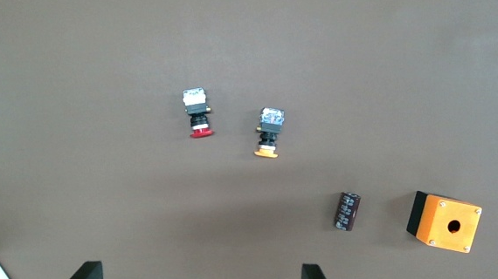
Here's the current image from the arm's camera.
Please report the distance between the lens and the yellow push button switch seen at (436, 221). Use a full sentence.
The estimated depth of the yellow push button switch seen at (436, 221) from the camera is 53.1 cm.
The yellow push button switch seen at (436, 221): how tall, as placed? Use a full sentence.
The yellow push button switch seen at (436, 221) rises 6.7 cm from the tabletop.
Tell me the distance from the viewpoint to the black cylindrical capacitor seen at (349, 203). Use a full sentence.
From the lens, the black cylindrical capacitor seen at (349, 203) is about 56.8 cm away.
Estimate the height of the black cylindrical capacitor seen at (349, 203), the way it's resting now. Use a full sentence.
As it sits, the black cylindrical capacitor seen at (349, 203) is 2.9 cm tall.
